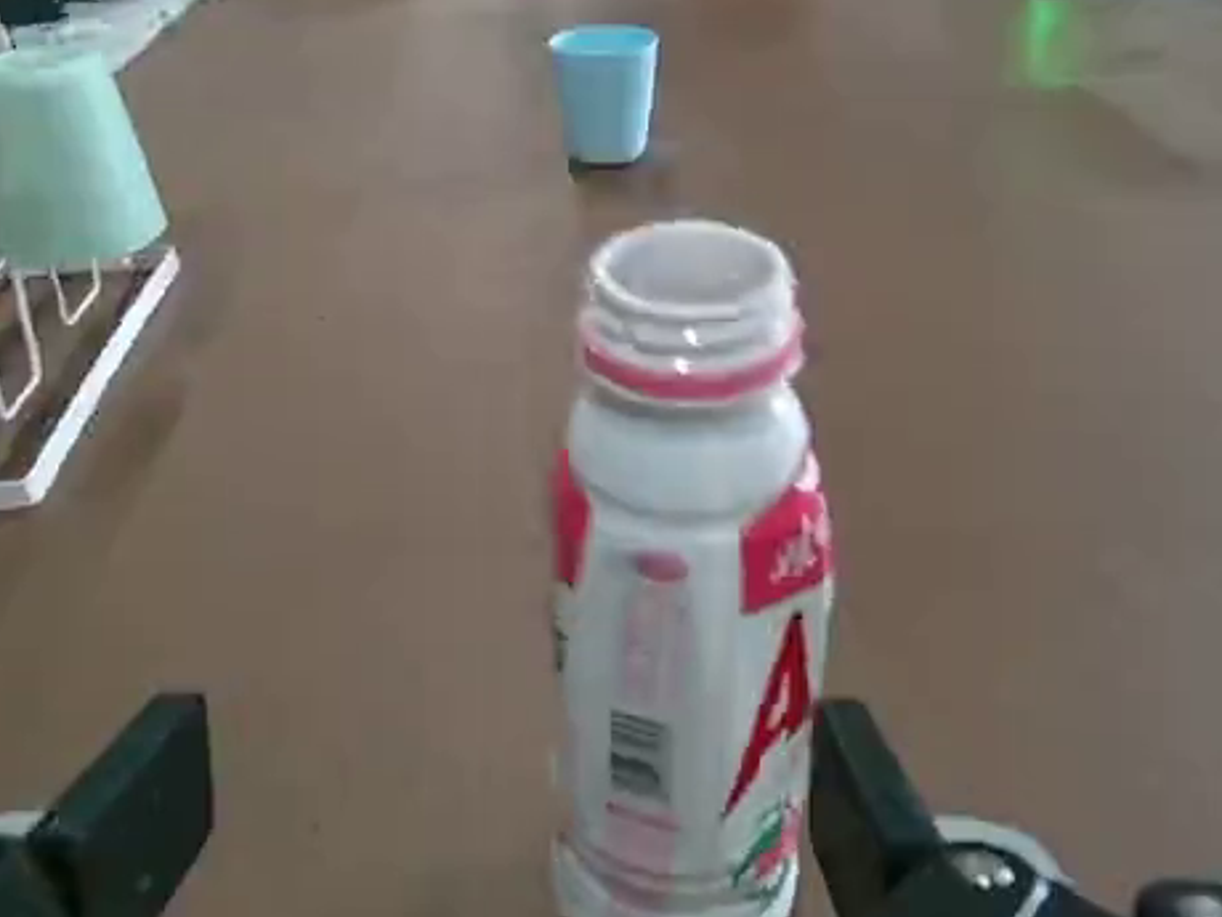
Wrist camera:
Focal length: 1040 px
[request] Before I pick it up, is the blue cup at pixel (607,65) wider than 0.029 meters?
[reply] Yes
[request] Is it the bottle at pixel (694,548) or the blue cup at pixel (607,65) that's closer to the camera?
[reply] the bottle
